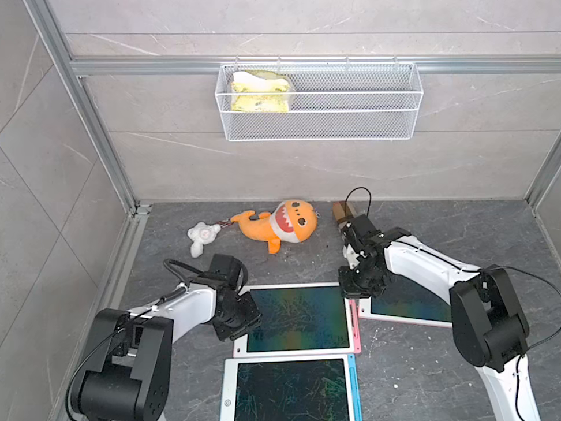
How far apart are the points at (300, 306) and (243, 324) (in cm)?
18.2
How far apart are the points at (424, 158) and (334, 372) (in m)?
0.618
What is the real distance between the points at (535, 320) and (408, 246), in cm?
47.2
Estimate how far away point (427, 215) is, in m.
1.202
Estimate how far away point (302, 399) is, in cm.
86.7
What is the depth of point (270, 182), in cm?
121.5
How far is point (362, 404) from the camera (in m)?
0.861
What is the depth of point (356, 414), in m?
0.847
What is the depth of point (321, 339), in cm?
95.0
